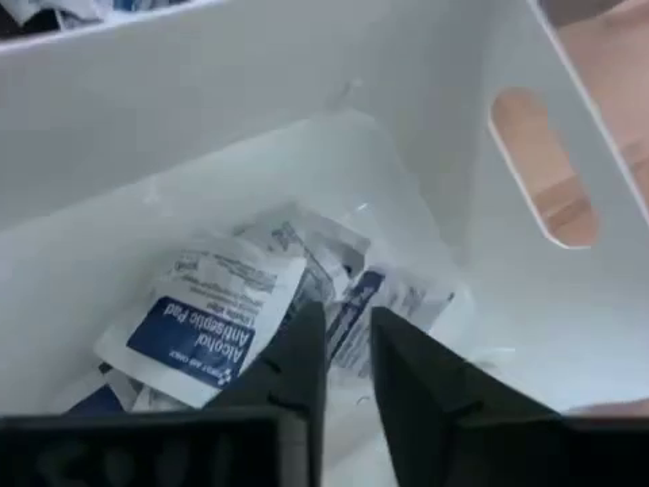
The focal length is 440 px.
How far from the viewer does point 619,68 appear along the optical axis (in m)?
0.26

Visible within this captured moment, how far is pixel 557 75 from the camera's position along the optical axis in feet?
0.42

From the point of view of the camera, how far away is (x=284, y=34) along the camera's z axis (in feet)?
0.38

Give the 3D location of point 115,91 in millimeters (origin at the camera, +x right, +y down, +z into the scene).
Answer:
(-50, -36, 103)

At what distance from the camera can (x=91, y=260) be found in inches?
5.69

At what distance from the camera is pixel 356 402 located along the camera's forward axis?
16.7 centimetres

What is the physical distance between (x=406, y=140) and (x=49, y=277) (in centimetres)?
14.5

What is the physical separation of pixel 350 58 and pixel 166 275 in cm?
9.5

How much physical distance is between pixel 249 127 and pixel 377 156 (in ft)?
0.19

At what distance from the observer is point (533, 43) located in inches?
5.14

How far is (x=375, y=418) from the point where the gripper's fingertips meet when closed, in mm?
77

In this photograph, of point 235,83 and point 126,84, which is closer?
point 126,84

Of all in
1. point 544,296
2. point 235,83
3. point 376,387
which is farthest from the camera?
point 544,296

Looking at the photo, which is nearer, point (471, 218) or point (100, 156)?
point (100, 156)

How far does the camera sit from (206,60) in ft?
0.36

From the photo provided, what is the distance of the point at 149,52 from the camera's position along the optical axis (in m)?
0.10

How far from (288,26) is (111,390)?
120 millimetres

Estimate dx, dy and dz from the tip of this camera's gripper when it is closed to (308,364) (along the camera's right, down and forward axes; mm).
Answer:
(-10, 0, -37)

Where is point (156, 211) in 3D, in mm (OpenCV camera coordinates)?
(-60, -11, 155)

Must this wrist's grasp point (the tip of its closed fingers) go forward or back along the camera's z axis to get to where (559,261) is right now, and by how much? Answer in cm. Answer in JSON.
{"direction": "forward", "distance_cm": 4.3}

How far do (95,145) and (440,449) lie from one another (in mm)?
116

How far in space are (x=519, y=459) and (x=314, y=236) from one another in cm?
11.5

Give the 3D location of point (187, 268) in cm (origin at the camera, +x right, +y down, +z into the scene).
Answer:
(-4.4, 0.8, 13.9)

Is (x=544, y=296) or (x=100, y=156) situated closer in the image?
(x=100, y=156)

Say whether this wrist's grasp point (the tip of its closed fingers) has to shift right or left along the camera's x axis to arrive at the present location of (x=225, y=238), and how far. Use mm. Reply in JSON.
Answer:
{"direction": "left", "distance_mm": 41}

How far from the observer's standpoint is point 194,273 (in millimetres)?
139

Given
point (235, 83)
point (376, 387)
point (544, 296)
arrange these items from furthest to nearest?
point (544, 296), point (235, 83), point (376, 387)
